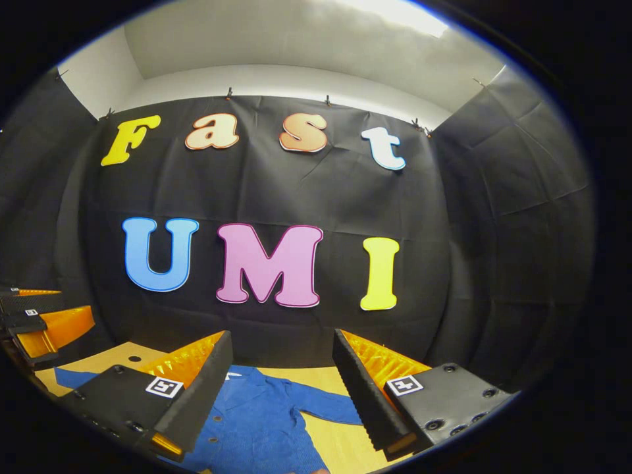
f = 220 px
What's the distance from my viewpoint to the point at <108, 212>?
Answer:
About 52.3 cm
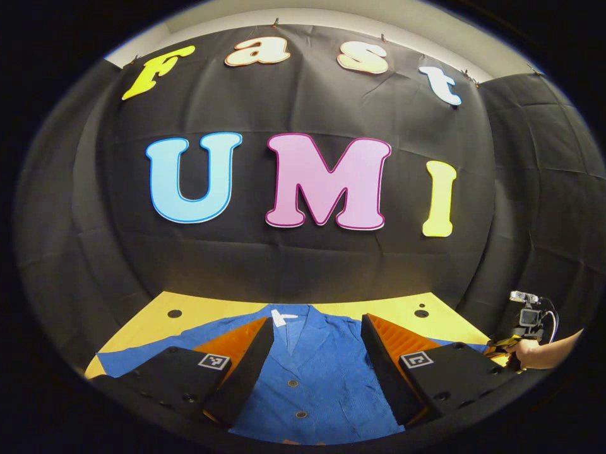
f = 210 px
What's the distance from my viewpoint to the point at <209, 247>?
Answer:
About 62.3 cm
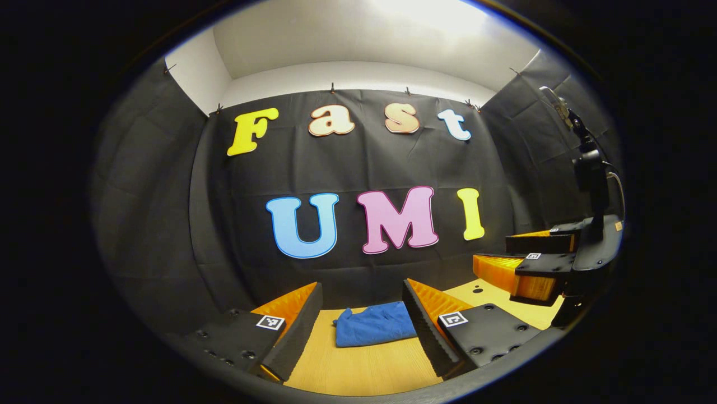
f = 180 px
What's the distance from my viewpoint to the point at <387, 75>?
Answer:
About 86.8 cm
